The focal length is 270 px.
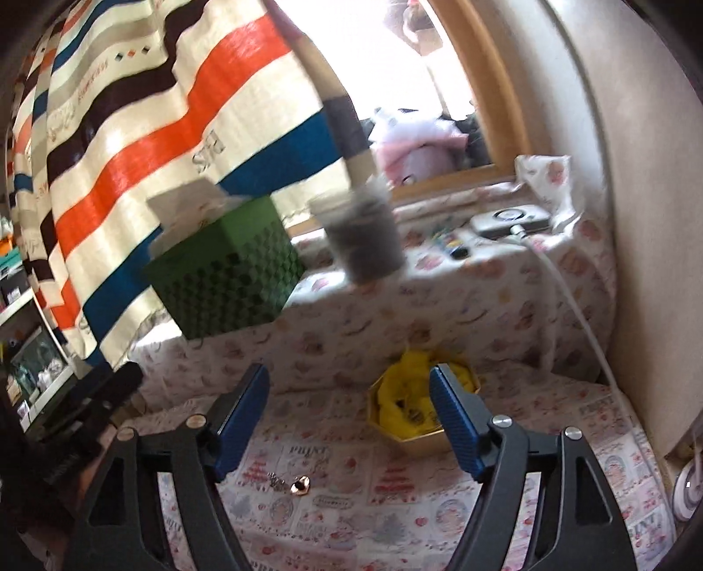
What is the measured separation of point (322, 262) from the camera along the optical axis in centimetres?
39.3

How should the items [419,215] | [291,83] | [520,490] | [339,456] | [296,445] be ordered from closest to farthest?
[520,490] < [291,83] < [339,456] < [296,445] < [419,215]

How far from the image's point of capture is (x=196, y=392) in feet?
1.500

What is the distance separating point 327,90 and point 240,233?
0.170 metres

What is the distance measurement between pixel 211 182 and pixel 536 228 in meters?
0.390

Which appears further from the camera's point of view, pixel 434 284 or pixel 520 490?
pixel 434 284

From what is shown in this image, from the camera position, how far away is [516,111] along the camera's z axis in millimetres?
250

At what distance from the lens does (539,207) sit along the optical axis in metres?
0.262

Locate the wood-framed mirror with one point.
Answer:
(421, 88)

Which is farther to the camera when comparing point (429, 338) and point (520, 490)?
point (429, 338)

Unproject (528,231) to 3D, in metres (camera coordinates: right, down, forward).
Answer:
(0.199, -0.072, 0.247)

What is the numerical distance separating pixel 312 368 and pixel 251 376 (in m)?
0.267

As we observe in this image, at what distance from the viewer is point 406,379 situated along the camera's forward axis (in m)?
0.298

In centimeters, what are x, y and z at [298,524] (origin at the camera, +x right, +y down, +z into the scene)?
(-5.1, 22.8, 19.5)

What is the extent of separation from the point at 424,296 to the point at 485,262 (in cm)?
7.2

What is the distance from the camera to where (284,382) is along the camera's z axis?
0.386m

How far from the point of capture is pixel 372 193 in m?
0.251

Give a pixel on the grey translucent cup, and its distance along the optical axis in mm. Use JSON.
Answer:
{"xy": [364, 232], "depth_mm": 271}

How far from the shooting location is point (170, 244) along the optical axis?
27.1cm
